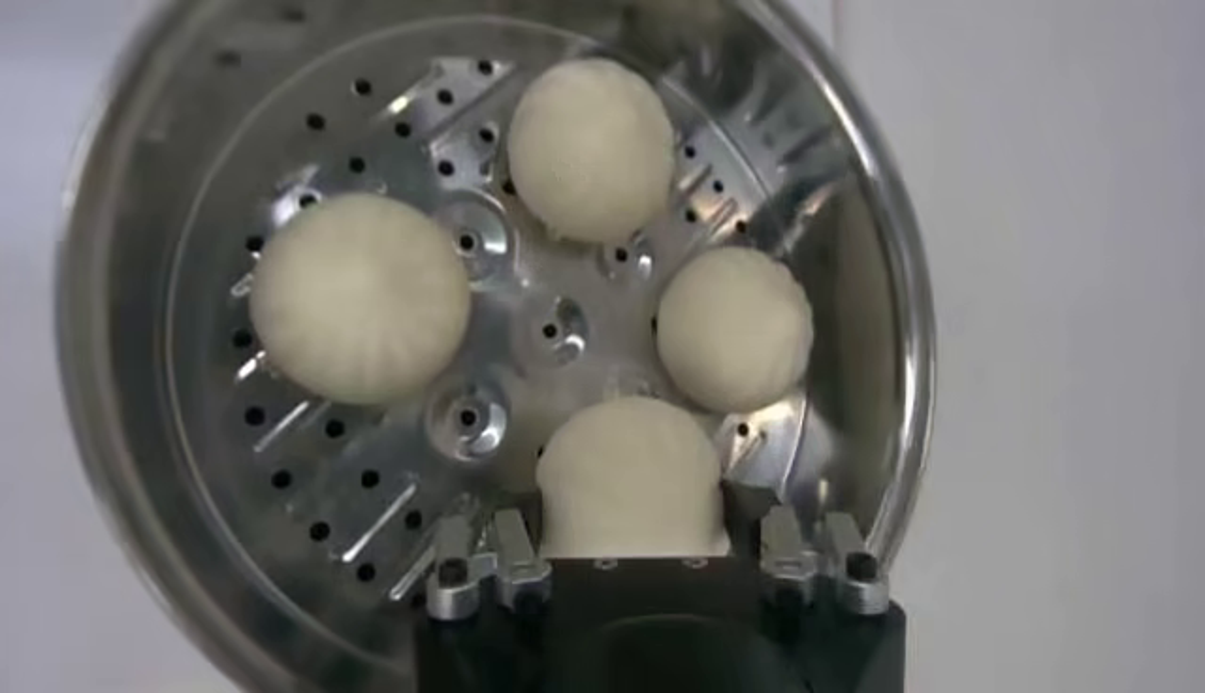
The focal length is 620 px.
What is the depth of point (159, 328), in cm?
19.9
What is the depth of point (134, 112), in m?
0.163
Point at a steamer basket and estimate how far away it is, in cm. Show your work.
Location: (273, 492)
Edge pixels: (61, 345), (932, 345)
Size in the image = 932 - 61 = 871 px
Actual size ≈ 29.5 cm
Distance = focal length × actual size / size in the image = 620 × 29.5 / 871 = 21.0 cm
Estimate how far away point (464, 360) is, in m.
0.256
